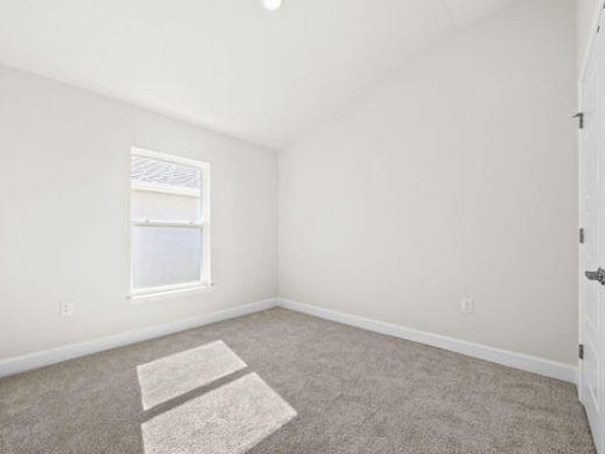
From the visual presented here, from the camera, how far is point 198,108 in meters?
3.14

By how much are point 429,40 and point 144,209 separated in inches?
129

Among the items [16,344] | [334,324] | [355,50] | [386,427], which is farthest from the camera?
[334,324]

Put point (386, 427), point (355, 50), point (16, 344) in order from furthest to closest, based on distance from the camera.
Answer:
point (355, 50) > point (16, 344) > point (386, 427)

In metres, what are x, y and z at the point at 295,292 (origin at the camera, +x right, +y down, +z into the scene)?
(-0.12, 0.94, 4.26)

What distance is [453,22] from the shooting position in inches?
113

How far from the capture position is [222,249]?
12.5 ft

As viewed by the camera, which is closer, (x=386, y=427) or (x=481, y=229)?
(x=386, y=427)

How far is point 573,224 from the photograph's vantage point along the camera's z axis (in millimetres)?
2417

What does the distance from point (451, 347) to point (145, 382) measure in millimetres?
2666

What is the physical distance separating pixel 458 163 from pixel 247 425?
2.75 metres

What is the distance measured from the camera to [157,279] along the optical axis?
3220 mm

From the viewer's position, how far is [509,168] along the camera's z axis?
2.68 m

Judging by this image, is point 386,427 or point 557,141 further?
point 557,141

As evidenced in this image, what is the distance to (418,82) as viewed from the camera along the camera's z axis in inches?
125

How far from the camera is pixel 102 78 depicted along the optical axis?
252 centimetres

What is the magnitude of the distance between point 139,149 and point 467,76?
126 inches

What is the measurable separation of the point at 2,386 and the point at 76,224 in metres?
1.29

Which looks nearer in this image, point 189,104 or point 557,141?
point 557,141

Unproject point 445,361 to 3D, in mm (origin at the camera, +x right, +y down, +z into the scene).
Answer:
(1218, 1165, 2685)

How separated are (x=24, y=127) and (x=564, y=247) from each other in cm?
429

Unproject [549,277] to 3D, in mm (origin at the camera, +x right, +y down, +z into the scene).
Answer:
(1903, 397, 2495)

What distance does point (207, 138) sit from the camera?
3622 mm
